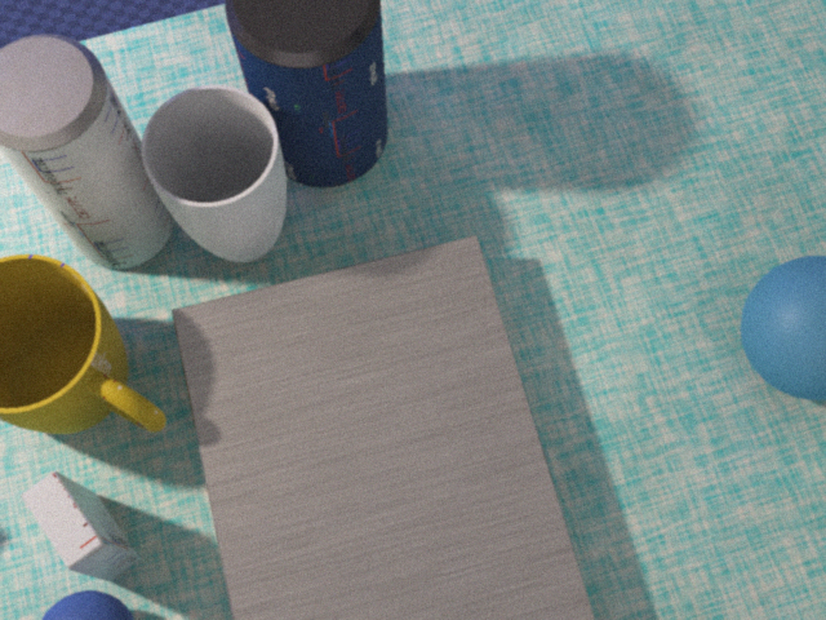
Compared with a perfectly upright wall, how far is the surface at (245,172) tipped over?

about 12°

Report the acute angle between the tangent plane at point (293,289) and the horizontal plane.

about 0°

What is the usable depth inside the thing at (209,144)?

about 0.08 meters

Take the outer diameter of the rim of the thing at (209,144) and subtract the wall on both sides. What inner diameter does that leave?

about 0.06 meters

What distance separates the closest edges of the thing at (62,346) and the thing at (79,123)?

about 0.02 meters

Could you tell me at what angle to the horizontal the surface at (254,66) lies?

about 90°

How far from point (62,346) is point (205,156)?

about 0.12 meters

